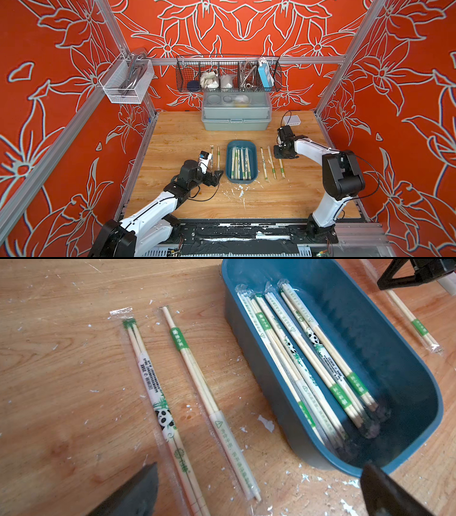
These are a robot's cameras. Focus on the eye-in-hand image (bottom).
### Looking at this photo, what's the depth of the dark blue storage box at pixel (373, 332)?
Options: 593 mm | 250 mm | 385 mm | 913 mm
250 mm

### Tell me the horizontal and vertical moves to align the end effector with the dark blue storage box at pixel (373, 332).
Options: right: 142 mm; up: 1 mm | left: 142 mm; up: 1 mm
right: 142 mm; up: 1 mm

